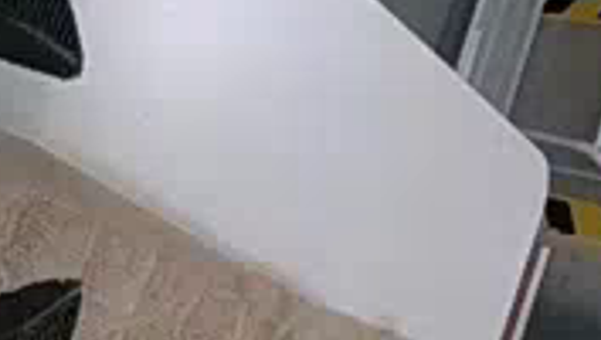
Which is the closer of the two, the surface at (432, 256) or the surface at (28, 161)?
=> the surface at (28, 161)
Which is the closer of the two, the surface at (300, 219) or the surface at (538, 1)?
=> the surface at (300, 219)
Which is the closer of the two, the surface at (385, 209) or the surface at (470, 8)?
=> the surface at (385, 209)
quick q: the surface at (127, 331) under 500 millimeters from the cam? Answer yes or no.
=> yes
